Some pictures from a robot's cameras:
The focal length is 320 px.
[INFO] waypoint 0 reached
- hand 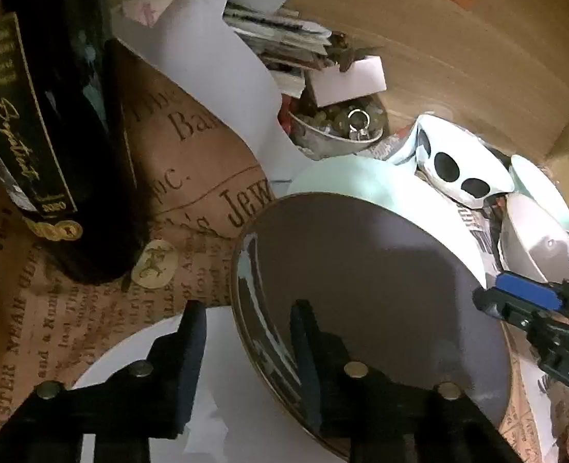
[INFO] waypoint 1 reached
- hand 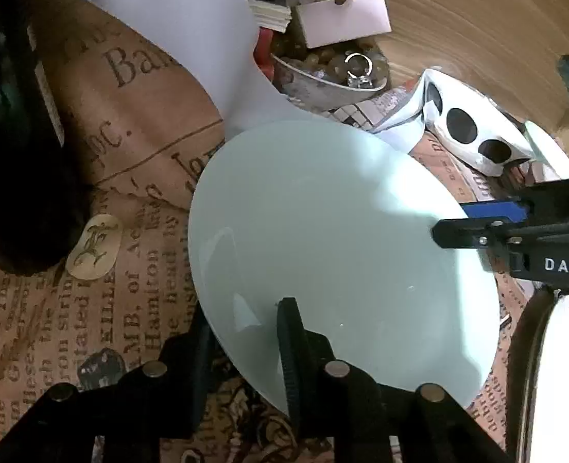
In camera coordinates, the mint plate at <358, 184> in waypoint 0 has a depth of 27.7 cm.
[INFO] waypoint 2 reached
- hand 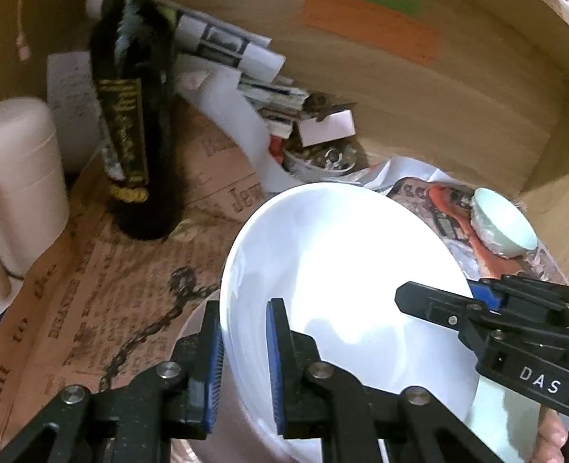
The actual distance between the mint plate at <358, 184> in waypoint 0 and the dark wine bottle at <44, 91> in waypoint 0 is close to 24.7 cm.
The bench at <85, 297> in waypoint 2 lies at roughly 23.2 cm from the camera.
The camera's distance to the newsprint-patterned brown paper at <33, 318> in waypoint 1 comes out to 10.6 cm.
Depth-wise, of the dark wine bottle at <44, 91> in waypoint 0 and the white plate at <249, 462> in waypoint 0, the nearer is the dark wine bottle.
